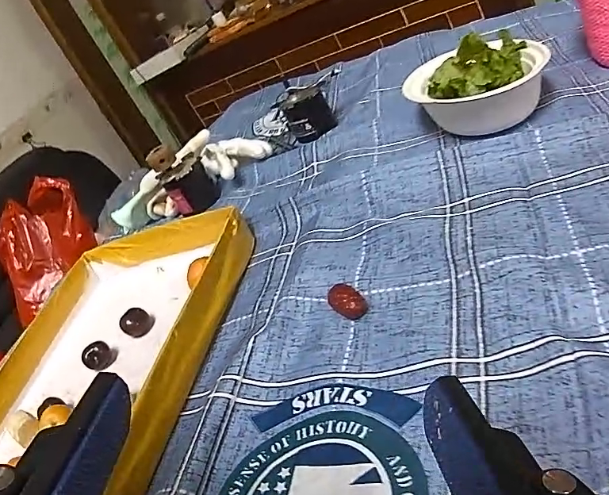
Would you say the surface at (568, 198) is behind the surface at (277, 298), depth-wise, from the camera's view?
Nope.
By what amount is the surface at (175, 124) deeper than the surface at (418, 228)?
1.316 meters.
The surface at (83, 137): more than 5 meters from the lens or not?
Nope.
